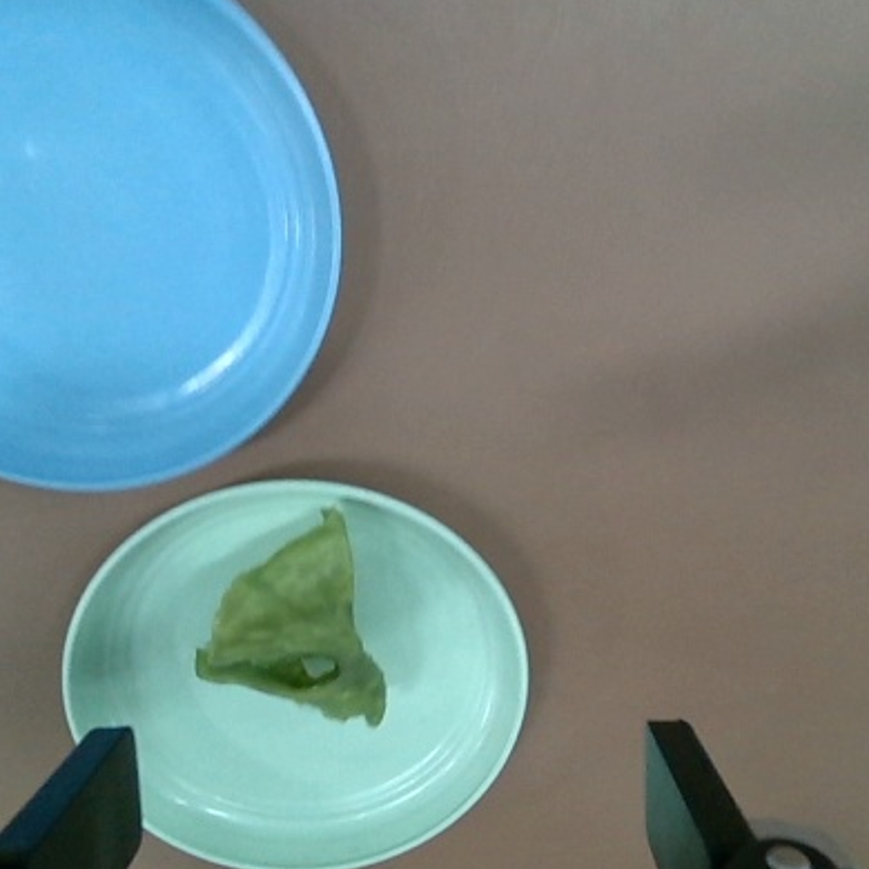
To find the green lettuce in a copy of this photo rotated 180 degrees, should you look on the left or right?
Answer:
Right.
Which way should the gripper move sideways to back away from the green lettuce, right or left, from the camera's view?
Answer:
Right.
